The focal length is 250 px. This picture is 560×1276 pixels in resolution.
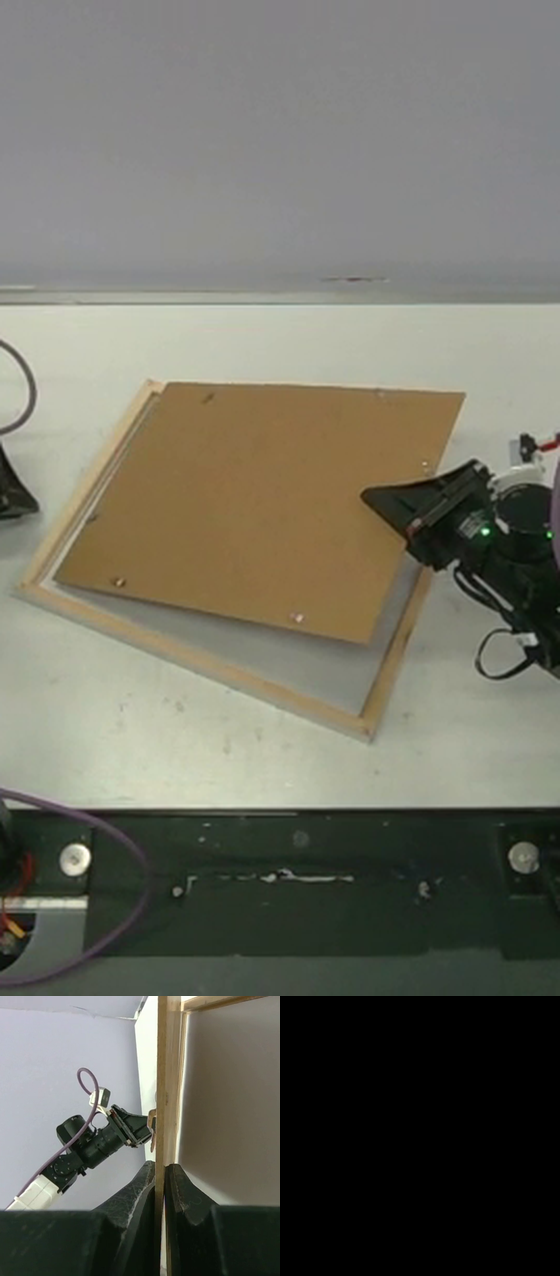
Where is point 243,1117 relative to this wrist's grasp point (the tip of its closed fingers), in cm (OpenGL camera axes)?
(11.5, 4.1, -15.2)

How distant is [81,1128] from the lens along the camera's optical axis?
56.2 cm

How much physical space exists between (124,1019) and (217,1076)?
23.95 inches

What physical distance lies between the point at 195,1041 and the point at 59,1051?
0.522 metres

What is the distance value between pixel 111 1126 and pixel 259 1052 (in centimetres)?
35.1

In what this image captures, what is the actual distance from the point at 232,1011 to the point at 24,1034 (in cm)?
65.8

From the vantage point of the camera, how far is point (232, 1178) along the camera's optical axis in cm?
32.6

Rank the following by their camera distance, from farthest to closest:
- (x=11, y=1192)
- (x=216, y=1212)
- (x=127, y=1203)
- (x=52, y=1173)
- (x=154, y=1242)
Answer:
(x=11, y=1192)
(x=52, y=1173)
(x=154, y=1242)
(x=127, y=1203)
(x=216, y=1212)

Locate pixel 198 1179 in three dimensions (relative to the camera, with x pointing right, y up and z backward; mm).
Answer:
(98, -73, -419)

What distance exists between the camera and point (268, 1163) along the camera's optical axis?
0.264 metres

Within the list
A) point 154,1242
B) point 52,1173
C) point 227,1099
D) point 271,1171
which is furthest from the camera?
point 52,1173

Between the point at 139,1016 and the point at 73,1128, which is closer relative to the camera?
the point at 73,1128

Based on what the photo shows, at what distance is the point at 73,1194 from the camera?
769 mm

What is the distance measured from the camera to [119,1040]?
842 mm

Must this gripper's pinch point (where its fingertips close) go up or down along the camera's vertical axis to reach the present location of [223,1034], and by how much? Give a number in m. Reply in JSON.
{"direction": "up", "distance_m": 0.156}

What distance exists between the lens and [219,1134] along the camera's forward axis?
1.157 ft

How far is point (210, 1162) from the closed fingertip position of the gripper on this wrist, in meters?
0.248

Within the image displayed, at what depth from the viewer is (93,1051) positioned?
0.817 meters

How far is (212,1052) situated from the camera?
1.180 feet

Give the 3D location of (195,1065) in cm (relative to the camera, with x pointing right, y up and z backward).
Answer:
(9.1, 11.6, -40.7)

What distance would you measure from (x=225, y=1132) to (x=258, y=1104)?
0.073 metres

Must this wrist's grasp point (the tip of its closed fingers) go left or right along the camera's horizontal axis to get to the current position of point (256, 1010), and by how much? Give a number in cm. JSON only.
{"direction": "right", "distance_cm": 12.0}

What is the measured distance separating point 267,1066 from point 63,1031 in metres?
0.700

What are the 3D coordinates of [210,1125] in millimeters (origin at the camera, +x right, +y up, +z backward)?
(107, 16, -372)

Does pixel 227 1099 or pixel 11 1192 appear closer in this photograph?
pixel 227 1099

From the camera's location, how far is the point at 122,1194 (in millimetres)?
94
